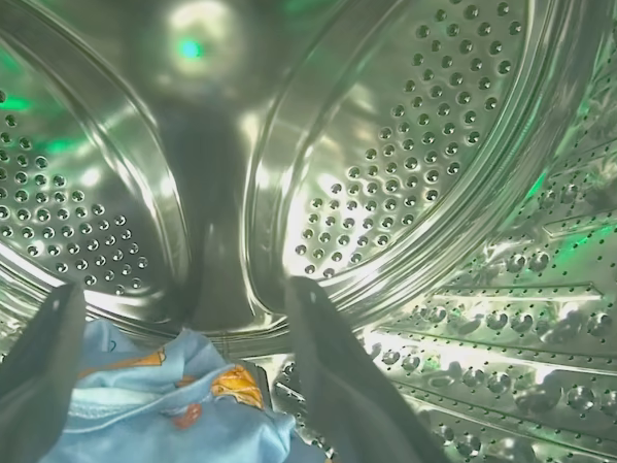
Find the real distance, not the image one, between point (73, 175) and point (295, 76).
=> Best guess: 18 cm.
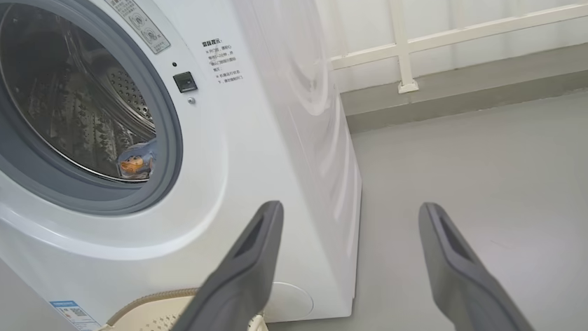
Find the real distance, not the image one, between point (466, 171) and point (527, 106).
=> Best guess: 42 cm.
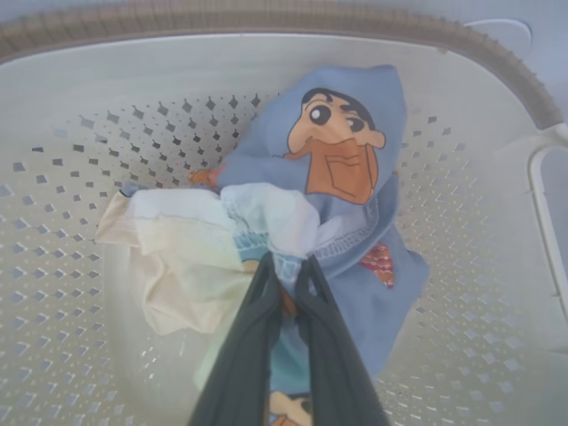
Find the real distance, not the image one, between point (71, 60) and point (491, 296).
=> Best guess: 28 cm.
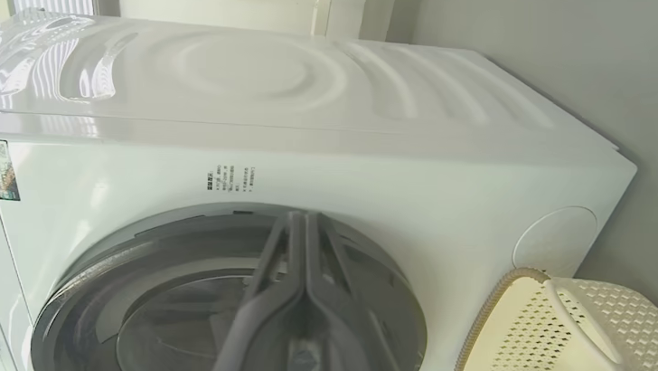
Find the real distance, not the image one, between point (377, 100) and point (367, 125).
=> Best guess: 9 cm.
